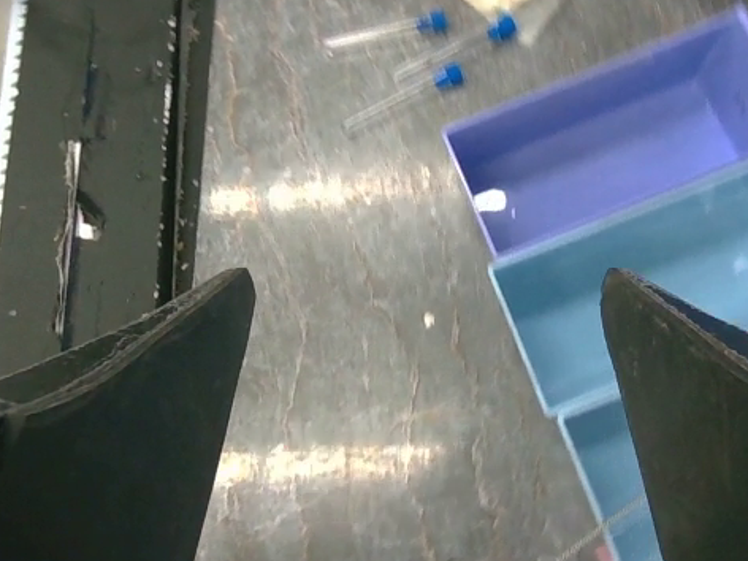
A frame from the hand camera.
For alignment with the purple bin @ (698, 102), is a rightward move of the end effector required? Answer in JSON.
Answer:
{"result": true}
Estimate how much forward motion is left before the fingertips draw level with the purple bin. (Unit: inches) Roughly is fine. Answer in JSON.
Answer:
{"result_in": 8}
